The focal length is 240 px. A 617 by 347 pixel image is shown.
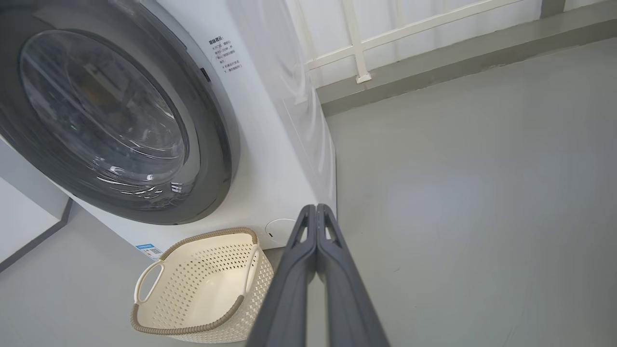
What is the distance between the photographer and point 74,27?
0.295 metres

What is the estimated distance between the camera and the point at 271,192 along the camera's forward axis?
0.487 meters

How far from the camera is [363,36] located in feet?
3.344

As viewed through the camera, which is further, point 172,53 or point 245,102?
point 245,102

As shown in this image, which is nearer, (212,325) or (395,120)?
(212,325)

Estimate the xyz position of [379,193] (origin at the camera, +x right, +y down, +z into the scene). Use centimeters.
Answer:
(19.1, 5.6, 65.1)

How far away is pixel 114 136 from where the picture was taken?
1.475ft

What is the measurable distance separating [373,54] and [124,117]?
103.9cm

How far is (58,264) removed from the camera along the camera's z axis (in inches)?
37.28

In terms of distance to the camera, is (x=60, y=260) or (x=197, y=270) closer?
(x=197, y=270)

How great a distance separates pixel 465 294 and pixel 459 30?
3.689ft

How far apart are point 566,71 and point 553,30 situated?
0.248 m

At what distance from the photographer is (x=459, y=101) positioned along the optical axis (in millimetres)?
849

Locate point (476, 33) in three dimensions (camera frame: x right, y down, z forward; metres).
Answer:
(0.745, -0.626, 1.021)

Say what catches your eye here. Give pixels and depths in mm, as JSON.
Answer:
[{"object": "white rail", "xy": [356, 44], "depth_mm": 1007}]

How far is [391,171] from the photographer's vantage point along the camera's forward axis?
2.297 feet

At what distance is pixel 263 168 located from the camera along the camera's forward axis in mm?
450

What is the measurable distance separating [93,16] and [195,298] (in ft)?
1.987
